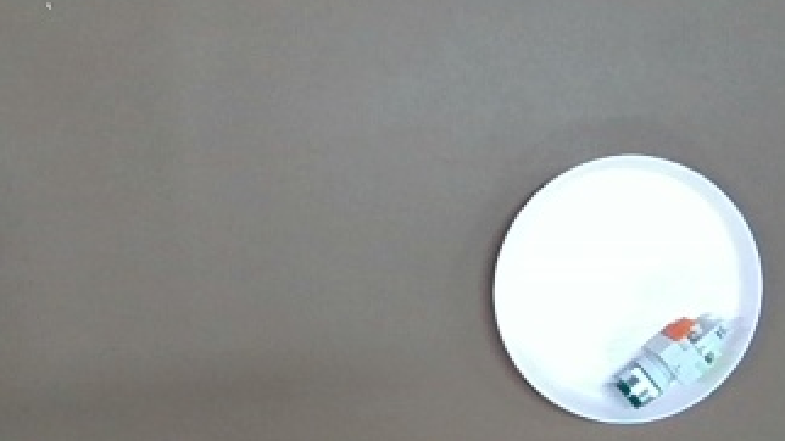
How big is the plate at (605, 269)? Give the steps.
Physical size ≈ 18.6 cm
Edges: (627, 157), (627, 425)
Size in the image = 425 − 157 = 268 px
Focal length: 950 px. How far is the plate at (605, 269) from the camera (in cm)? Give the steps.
Distance = focal length × physical size ÷ size in the image = 950 × 18.6 ÷ 268 = 65.9 cm
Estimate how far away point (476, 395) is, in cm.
67.1
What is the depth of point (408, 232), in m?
0.661
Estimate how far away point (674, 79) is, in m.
0.651
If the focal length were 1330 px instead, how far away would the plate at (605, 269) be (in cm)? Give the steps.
Distance = focal length × physical size ÷ size in the image = 1330 × 18.6 ÷ 268 = 92.3 cm
